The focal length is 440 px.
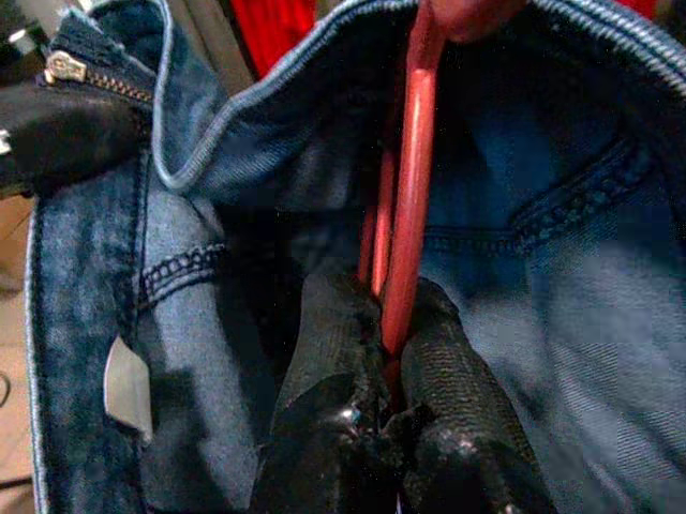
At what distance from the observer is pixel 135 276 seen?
0.554 ft

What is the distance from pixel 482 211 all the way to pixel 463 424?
0.086 m

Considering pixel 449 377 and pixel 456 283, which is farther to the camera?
pixel 456 283

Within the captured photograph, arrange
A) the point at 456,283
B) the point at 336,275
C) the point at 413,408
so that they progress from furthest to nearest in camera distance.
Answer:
the point at 456,283 → the point at 336,275 → the point at 413,408

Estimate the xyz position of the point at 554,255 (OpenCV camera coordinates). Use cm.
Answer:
(5.6, 0.0, 11.3)

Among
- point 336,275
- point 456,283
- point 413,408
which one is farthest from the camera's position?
point 456,283

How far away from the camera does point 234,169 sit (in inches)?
4.07

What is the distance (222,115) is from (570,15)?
0.066 m

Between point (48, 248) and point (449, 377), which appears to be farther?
point (48, 248)

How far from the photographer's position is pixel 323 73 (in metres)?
0.083

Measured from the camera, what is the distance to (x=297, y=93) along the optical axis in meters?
0.088

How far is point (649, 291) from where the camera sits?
98mm

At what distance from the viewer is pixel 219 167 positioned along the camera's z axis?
10.2cm

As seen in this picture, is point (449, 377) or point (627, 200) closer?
point (449, 377)

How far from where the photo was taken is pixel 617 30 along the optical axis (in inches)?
2.52

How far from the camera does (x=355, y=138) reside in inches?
4.26

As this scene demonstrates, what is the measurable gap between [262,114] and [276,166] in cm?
1.8

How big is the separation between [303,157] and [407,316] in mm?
59

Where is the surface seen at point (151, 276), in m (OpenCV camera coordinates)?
(-0.076, 0.009, 0.170)

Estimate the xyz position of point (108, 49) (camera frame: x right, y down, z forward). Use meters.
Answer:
(-0.085, -0.074, 0.154)

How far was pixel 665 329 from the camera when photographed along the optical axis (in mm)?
97

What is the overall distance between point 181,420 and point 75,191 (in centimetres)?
9.2
